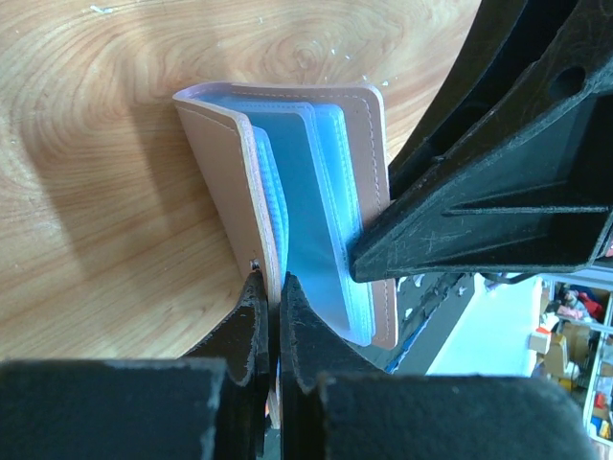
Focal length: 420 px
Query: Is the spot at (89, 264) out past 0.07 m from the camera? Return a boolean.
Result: true
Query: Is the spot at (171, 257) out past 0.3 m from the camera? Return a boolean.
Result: false
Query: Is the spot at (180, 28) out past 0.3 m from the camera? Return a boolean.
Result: false
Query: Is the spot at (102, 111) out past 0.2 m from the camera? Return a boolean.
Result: false
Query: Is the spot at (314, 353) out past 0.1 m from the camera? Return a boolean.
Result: false
